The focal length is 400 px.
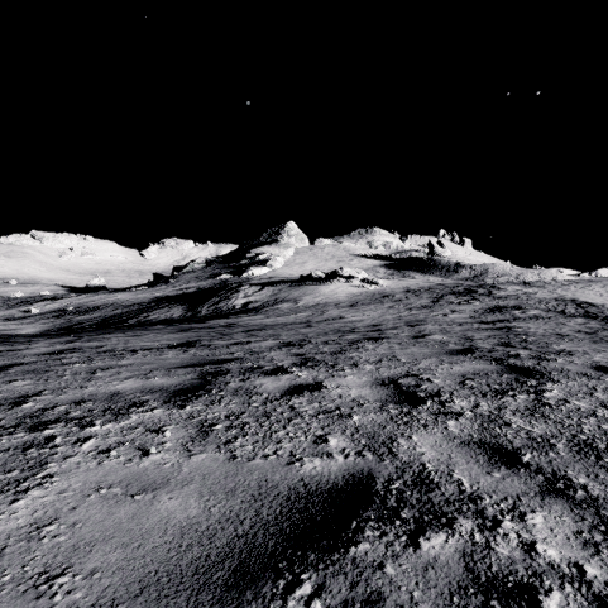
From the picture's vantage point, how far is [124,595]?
132cm

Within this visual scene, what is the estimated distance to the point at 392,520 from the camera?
6.08 ft

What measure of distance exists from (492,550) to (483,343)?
730 centimetres

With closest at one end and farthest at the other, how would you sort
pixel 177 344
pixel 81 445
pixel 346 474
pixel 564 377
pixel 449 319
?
1. pixel 346 474
2. pixel 81 445
3. pixel 564 377
4. pixel 177 344
5. pixel 449 319

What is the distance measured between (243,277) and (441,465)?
180 feet

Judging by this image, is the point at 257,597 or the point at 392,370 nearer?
the point at 257,597

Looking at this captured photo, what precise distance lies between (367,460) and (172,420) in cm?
153

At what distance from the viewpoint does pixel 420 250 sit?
8141cm

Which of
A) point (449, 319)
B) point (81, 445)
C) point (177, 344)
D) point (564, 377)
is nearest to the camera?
point (81, 445)

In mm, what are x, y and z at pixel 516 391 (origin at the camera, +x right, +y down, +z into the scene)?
(2152, 895, 4296)

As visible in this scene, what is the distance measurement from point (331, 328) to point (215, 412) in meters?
9.48

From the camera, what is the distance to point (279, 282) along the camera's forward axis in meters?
35.9

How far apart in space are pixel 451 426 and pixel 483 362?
3165 mm

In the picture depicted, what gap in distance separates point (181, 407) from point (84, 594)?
2142 millimetres

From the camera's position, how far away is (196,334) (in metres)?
10.7

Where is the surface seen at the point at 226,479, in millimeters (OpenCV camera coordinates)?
(-421, 948, 2164)

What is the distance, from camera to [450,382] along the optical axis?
464 centimetres

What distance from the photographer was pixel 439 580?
1.48m

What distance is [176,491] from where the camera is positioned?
6.62 feet

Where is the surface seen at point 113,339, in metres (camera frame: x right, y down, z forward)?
(-4.39, 0.82, 9.01)

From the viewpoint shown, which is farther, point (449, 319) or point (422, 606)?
point (449, 319)

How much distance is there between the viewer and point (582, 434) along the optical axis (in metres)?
3.06

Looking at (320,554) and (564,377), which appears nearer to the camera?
(320,554)
